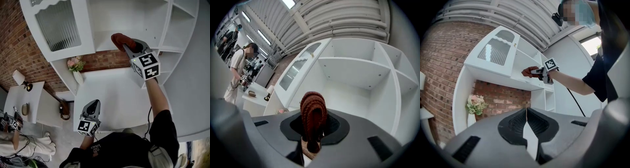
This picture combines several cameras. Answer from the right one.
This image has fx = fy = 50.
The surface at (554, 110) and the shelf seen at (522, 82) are 657 millimetres apart.
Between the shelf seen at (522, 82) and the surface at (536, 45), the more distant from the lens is the surface at (536, 45).
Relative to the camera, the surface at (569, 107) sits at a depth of 705 millimetres.
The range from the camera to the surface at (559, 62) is 1043 millimetres.
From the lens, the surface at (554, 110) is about 630 millimetres away.
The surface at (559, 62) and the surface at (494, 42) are 1357 millimetres apart.
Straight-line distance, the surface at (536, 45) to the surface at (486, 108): 1714 millimetres.
